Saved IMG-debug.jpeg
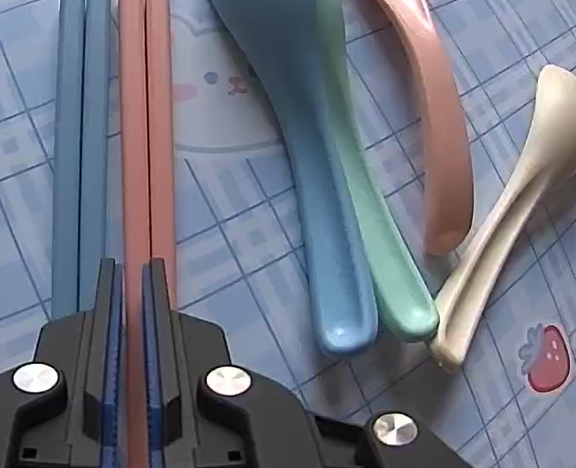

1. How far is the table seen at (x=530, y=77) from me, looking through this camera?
20.9 cm.
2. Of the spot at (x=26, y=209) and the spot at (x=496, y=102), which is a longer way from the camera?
The spot at (x=496, y=102).
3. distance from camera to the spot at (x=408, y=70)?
18.4 cm.
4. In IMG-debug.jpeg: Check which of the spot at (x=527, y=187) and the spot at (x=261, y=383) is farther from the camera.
The spot at (x=527, y=187).
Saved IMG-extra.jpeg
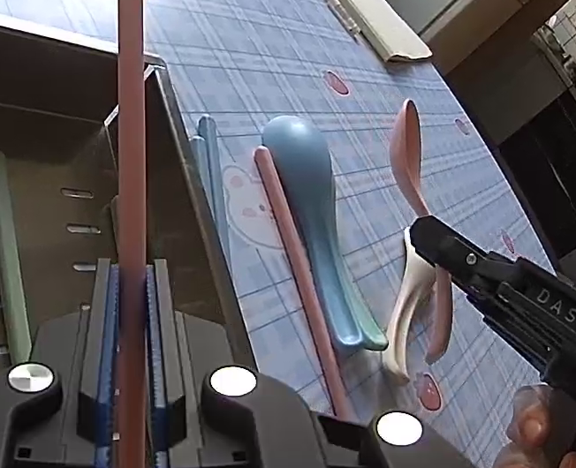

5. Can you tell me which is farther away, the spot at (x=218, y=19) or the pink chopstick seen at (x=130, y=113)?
The spot at (x=218, y=19).
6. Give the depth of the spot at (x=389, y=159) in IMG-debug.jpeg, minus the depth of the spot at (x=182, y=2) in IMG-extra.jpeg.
-16.1 cm.
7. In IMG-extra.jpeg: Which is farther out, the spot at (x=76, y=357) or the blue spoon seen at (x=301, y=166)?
The blue spoon seen at (x=301, y=166).
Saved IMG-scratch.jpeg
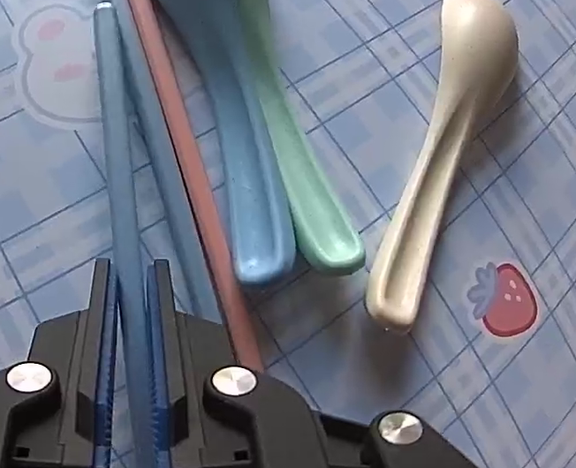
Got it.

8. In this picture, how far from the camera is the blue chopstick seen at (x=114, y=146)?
14.5 cm.
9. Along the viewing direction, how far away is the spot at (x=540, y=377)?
17.1 cm.
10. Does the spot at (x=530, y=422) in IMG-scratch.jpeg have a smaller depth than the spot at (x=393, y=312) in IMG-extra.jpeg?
Yes.
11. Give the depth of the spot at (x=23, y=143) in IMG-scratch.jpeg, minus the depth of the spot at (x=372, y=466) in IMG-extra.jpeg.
6.5 cm.
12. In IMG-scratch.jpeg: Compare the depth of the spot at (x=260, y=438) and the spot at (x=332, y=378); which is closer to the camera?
The spot at (x=260, y=438).
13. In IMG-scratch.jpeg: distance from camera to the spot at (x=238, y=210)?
14.5 cm.
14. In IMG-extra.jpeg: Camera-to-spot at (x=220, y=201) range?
25.9 cm.
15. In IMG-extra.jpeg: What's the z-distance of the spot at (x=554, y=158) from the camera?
339.5 cm.
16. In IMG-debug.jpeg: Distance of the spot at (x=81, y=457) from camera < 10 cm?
Yes.
